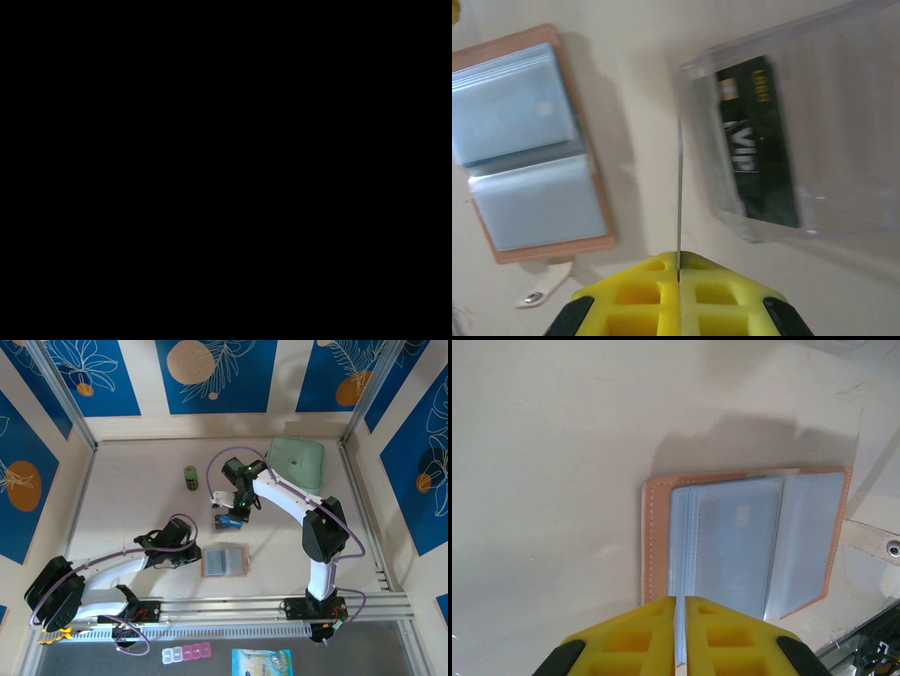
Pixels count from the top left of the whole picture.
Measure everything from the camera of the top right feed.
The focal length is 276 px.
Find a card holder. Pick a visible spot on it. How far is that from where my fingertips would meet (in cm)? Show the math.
Where the fingertips would meet: pixel (678, 266), depth: about 9.4 cm
Card holder: pixel (584, 133), depth: about 19.1 cm
Ahead = object depth - fingertip depth = 19.1 - 9.4 = 9.7 cm
Right of the fingertips: about -6.4 cm
Down from the fingertips: about -5.8 cm
Straight-line distance = sqrt(ahead^2 + right^2 + down^2) = sqrt(9.7^2 + (-6.4)^2 + (-5.8)^2) = 13.0 cm
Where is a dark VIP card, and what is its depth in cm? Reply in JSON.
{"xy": [760, 147], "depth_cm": 14.5}
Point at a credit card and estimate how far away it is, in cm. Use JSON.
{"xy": [680, 196], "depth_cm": 19.4}
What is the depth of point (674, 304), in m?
0.060
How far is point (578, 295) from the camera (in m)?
0.064
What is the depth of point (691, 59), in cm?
17.2
